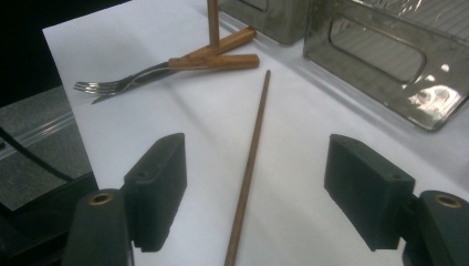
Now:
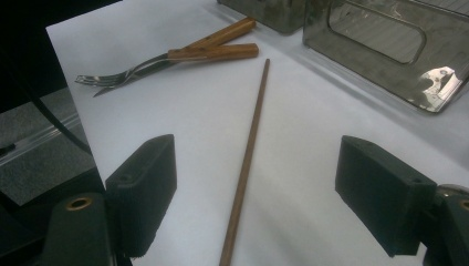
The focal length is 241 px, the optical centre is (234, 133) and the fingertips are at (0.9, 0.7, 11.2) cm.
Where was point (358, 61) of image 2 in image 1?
[358, 76]
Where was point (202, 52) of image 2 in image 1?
[204, 62]
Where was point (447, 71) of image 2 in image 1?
[445, 90]
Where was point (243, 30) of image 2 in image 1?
[244, 40]
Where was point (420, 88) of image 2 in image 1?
[418, 105]
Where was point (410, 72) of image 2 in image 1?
[409, 89]
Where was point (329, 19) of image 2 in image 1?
[330, 32]
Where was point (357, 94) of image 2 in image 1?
[357, 109]
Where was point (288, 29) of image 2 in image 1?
[288, 40]
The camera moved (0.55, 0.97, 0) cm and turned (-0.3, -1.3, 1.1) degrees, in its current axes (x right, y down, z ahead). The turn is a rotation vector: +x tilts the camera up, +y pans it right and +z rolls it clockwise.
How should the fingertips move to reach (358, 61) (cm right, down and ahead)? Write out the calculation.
In image 1: (358, 76)
Lens distortion: small
Without the rotation = (358, 76) rotated by (0.3, 1.3, -1.1) degrees = (364, 72)
Shift in y = 72 - 61 = 11 px
Pixels from centre = 72 - 133 = -61 px
Depth = (focal length * move down - pixels from centre * move ahead) / shift = (241 * 0.97 - (-61) * 0) / 11 = (233.77 - 0) / 11 = 233.77 / 11 = 21.3 cm
Right of the camera = (x - centre x) * depth / focal length = (358 - 234) * 21.3 / 241 = 11.0 cm
Down from the camera = (y - centre y) * depth / focal length = (61 - 133) * 21.3 / 241 = -6.4 cm
From the fingertips = (right, down, depth) - fingertips = (11.0, -6.4, 21.3) - (0.9, 0.7, 11.2) = (10.1, -7.1, 10.1) cm
Would the fingertips close on that exact spot? no
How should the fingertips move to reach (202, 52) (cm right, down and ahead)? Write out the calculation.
In image 1: (204, 62)
Lens distortion: small
Without the rotation = (204, 62) rotated by (0.3, 1.3, -1.1) degrees = (208, 61)
Shift in y = 61 - 52 = 9 px, too small to triangulate
Depth by eye ≈ 25.9 cm
Right of the camera = (x - centre x) * depth / focal length = (202 - 234) * 25.9 / 241 = -3.4 cm
Down from the camera = (y - centre y) * depth / focal length = (52 - 133) * 25.9 / 241 = -8.7 cm
From the fingertips = (right, down, depth) - fingertips = (-3.4, -8.7, 25.9) - (0.9, 0.7, 11.2) = (-4.3, -9.4, 14.7) cm
Would the fingertips close on that exact spot? no
